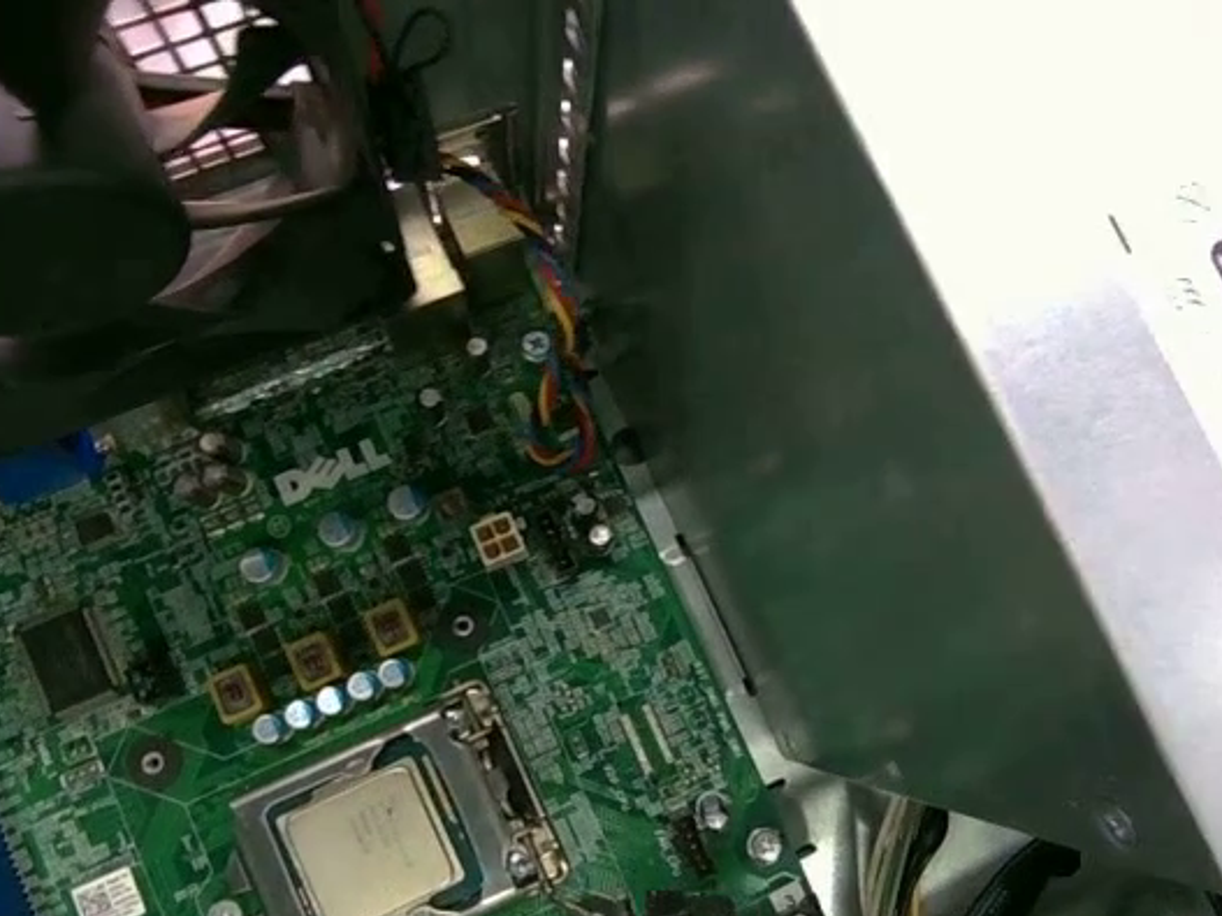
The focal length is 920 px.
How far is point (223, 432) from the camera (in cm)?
20.6
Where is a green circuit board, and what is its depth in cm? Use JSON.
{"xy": [91, 615], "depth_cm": 20.5}
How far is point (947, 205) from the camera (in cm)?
8.6
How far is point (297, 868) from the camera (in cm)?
20.0
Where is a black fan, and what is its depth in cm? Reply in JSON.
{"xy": [66, 291], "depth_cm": 12.5}
